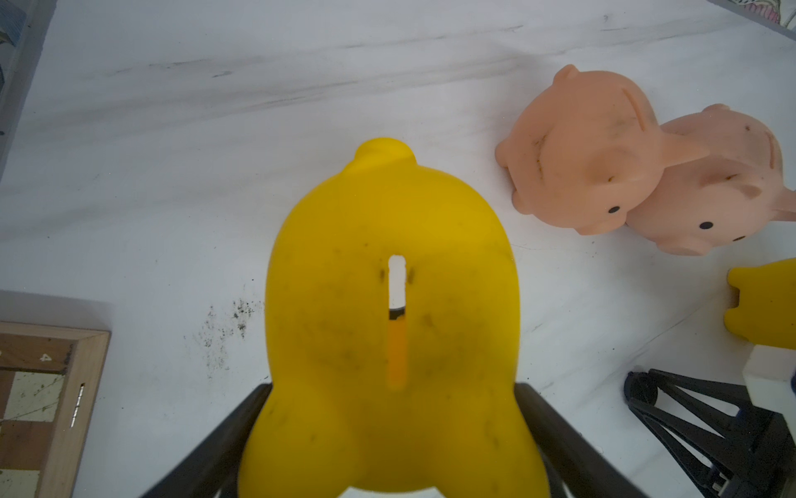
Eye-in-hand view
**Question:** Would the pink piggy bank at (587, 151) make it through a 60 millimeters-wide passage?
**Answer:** no

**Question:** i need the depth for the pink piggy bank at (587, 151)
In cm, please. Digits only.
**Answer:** 18.8

